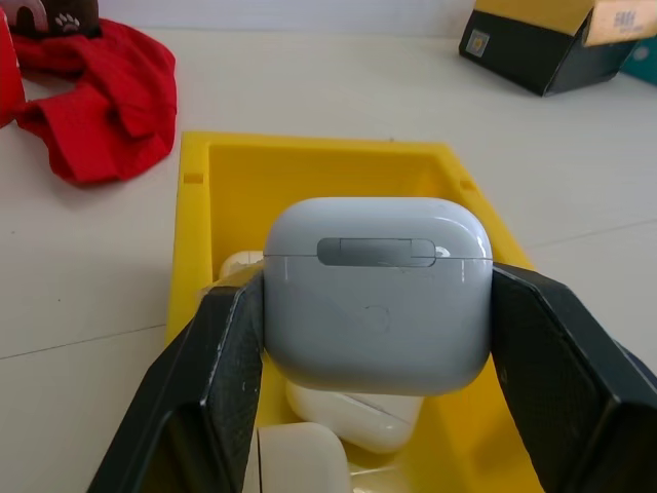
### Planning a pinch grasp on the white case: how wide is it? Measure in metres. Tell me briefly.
In reality, the white case is 0.049m wide.

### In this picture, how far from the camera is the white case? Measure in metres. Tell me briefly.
The distance from the camera to the white case is 0.085m.

